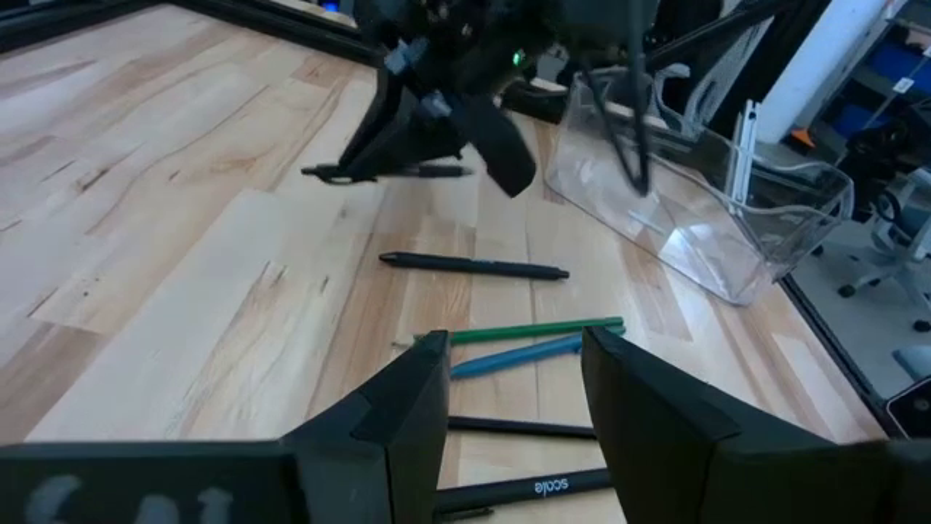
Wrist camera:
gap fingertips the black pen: 22.6 cm
